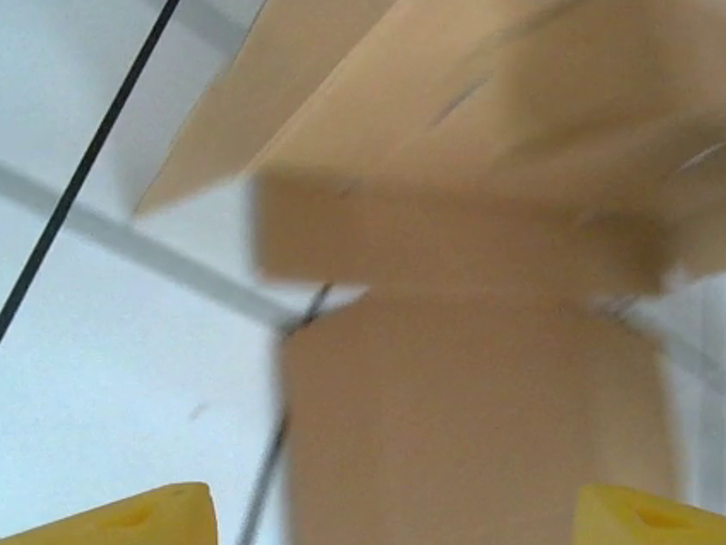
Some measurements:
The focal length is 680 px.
### Looking at this photo, what's the depth of the spot at pixel [197, 0]?
Approximately 27.0 cm

### Report the depth value at the spot at pixel [591, 218].
Approximately 38.9 cm

### Between the spot at pixel [240, 448] and the spot at pixel [620, 470], how much farther out is the latter?
Approximately 12.2 cm

### From the spot at pixel [591, 218], how far is the spot at pixel [620, 470]?
Approximately 14.1 cm

